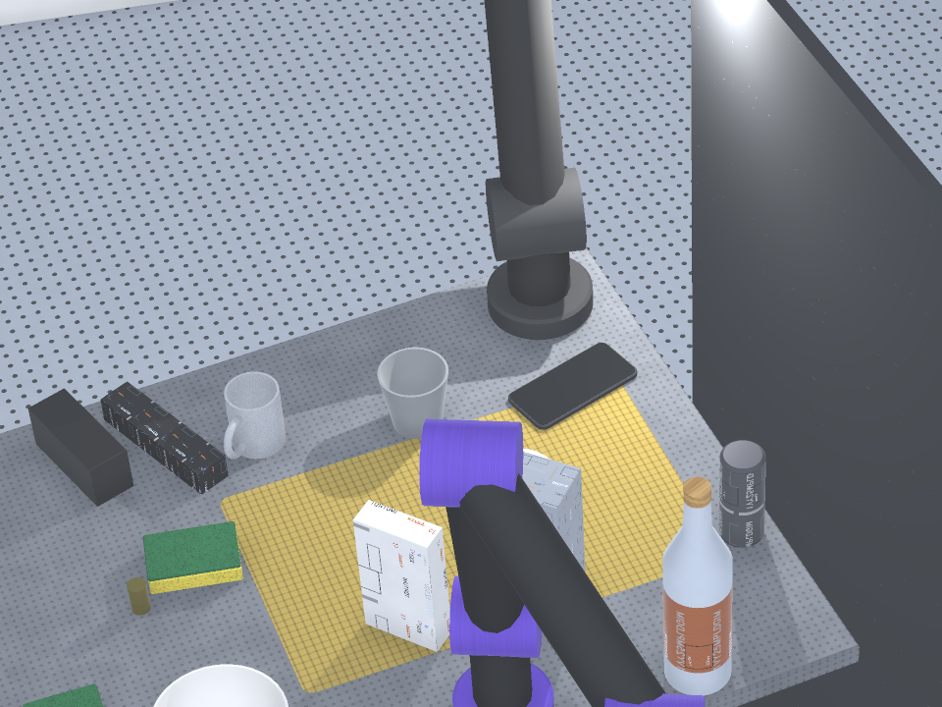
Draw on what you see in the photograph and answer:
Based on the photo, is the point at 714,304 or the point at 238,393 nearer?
the point at 238,393

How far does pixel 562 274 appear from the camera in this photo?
12.080 ft

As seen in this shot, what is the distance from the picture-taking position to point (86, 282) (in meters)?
5.197

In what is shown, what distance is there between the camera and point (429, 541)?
10.585 feet

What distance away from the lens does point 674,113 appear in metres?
5.444

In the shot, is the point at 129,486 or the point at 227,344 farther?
the point at 227,344

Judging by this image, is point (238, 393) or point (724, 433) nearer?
point (238, 393)

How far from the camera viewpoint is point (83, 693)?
129.57 inches

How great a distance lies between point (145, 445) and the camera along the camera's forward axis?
3590mm

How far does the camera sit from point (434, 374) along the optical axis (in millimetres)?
3594

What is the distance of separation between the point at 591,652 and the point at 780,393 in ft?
3.522

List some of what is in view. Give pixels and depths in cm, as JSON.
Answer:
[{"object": "phone", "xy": [572, 386], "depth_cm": 363.1}, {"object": "box", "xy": [402, 574], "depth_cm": 327.8}]

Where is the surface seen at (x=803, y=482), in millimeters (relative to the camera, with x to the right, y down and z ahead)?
(433, 168, 3809)

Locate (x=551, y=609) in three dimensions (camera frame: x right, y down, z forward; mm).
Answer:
(77, 244, 2793)

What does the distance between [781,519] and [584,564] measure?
2.016ft

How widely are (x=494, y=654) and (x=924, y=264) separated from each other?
0.640 metres

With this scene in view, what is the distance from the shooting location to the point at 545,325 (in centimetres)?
368.4

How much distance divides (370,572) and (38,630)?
1.337ft
